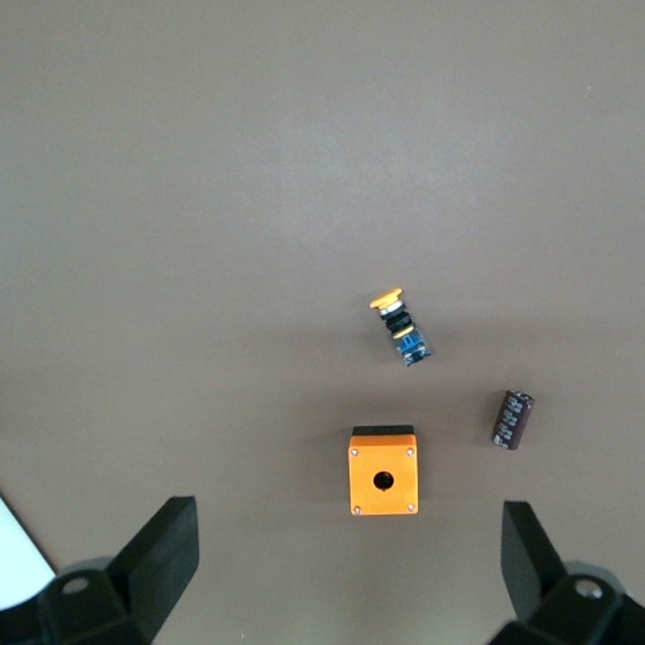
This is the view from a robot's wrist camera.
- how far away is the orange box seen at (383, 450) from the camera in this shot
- About 0.547 m
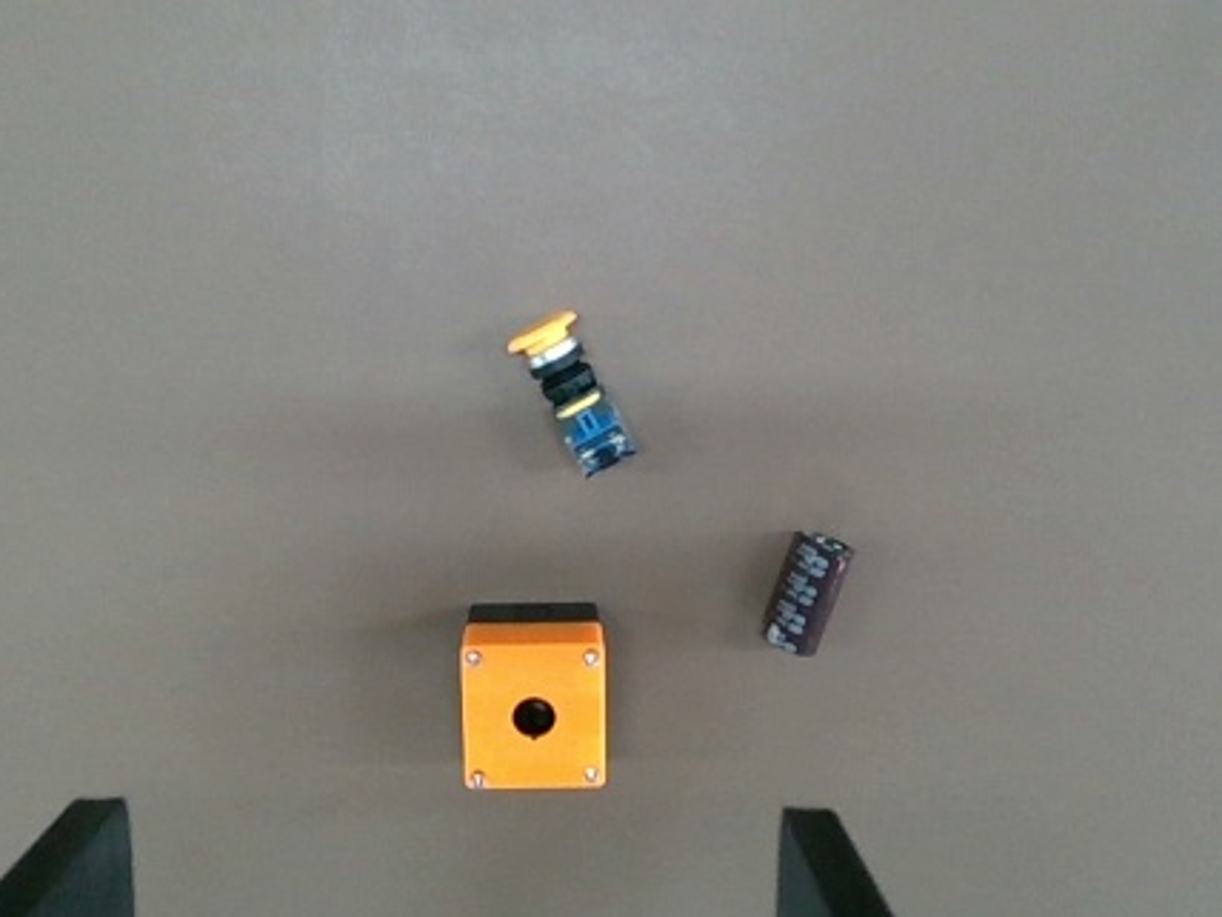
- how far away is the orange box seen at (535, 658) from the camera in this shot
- About 0.552 m
